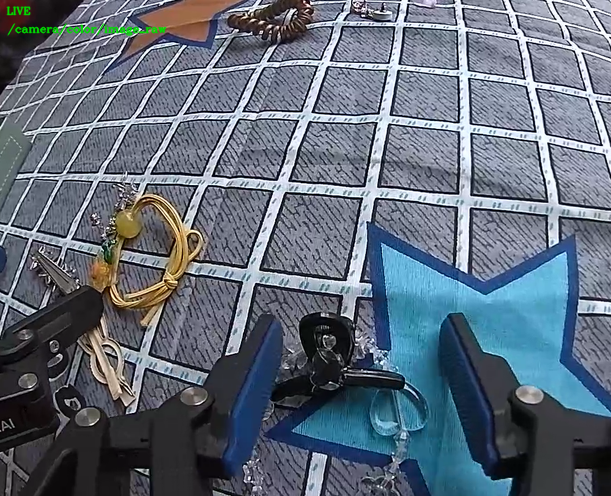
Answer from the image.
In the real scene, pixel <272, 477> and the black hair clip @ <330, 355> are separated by 2.0 inches, point to point.
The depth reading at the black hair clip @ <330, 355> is 4.4 inches.
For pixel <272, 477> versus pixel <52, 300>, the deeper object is pixel <52, 300>.
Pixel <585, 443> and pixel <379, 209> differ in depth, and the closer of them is pixel <585, 443>.
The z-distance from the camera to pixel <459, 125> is 6.3 inches.
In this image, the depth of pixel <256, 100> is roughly 7.7 inches.
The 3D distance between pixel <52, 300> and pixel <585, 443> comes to 8.8 inches.
